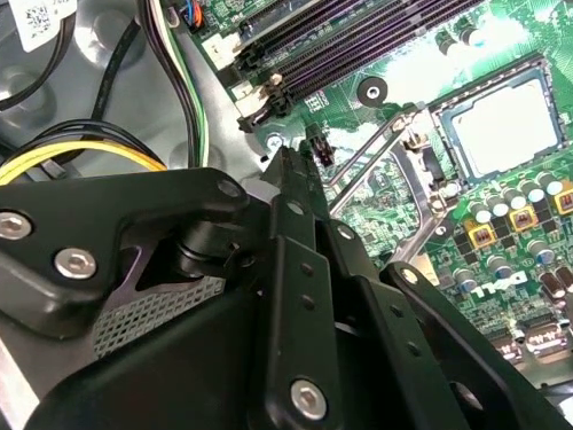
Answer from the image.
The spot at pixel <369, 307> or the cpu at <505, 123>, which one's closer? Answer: The spot at pixel <369, 307>
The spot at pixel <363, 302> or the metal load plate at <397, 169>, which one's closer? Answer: The spot at pixel <363, 302>
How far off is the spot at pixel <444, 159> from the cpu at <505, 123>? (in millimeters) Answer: 27mm
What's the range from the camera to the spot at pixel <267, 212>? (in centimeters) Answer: 12.0cm
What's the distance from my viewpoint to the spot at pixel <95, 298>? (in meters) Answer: 0.068m
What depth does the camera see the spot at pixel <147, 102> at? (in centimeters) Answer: 19.1cm
